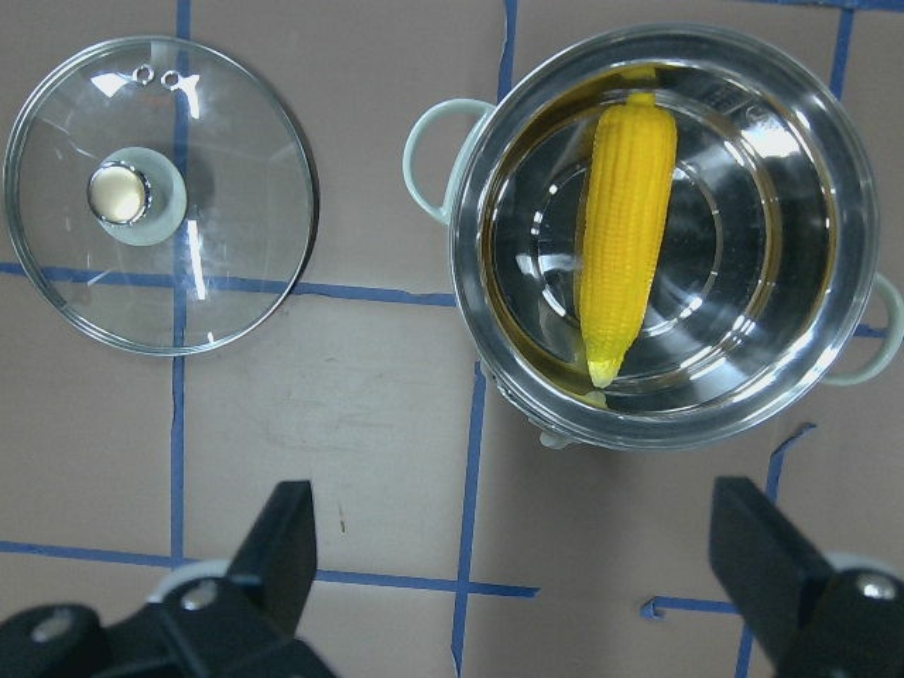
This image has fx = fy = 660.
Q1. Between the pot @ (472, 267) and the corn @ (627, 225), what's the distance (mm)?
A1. 105 mm

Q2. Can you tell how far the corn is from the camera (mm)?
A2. 407 mm

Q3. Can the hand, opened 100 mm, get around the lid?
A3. no

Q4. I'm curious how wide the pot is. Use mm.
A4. 233 mm

